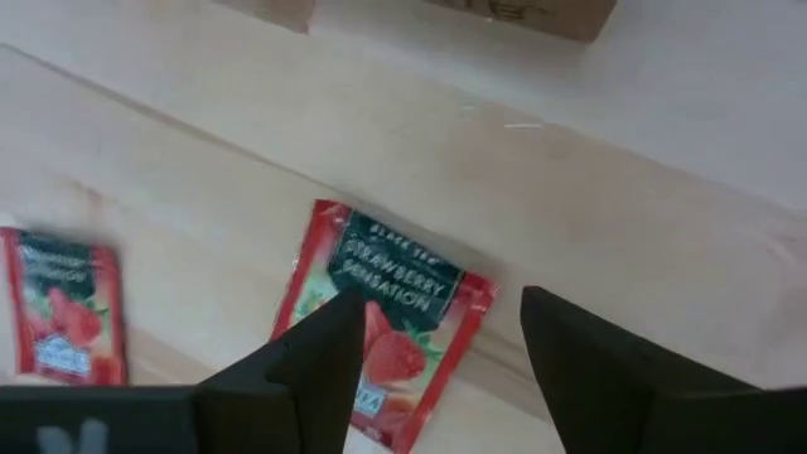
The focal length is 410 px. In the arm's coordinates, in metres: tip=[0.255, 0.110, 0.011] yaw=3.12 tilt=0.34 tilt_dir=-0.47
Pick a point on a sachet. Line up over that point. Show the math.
Sachet: pixel (392, 303)
Going straight down, the gripper lands at: (459, 275)
Gap right in the image ≈ -0.022 m
Gap up in the image ≈ -0.011 m
Image right, in the arm's axes = (cos(yaw), sin(yaw)) = (cos(3.12), sin(3.12)) = (-1.000, 0.022)
Image up, in the arm's axes = (-sin(yaw), cos(yaw)) = (-0.022, -1.000)
Move = gap right * image right + gap up * image up = -0.022 * (-1.000, 0.022) + (-0.011) * (-0.022, -1.000) = (0.022, 0.011) m
New position = tip + move = (0.255, 0.110) + (0.022, 0.011) = (0.277, 0.121) m
Length of the move = sqrt(0.022^2 + 0.011^2) = 0.025 m
Already lined up (within 0.02 m)? 0.025 >= 0.02, so no
